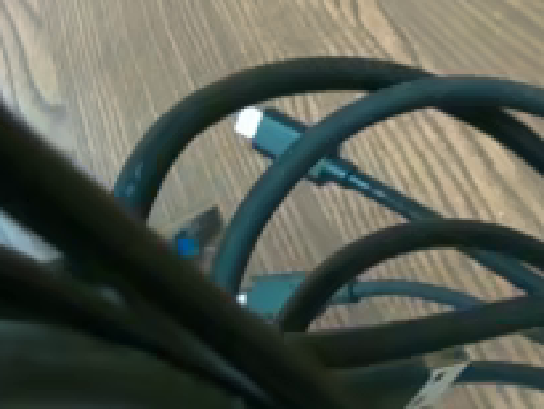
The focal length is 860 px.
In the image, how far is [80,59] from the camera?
0.478 meters

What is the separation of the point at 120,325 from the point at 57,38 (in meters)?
0.448

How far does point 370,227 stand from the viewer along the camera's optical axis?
337 mm

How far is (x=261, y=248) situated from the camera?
13.81 inches

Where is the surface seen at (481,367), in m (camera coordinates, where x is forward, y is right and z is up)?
(0.280, 0.070, -0.054)

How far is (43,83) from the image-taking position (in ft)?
1.562

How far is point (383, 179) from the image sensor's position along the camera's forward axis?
0.349 meters

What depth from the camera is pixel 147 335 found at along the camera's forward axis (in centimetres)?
7.7

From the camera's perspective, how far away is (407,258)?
1.051 ft

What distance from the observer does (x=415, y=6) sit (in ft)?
1.338

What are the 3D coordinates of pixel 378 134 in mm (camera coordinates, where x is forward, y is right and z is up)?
(365, 46, 30)

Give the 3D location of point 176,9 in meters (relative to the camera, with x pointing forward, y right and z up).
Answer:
(0.475, -0.049, 0.105)

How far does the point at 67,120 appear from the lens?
44.9 centimetres
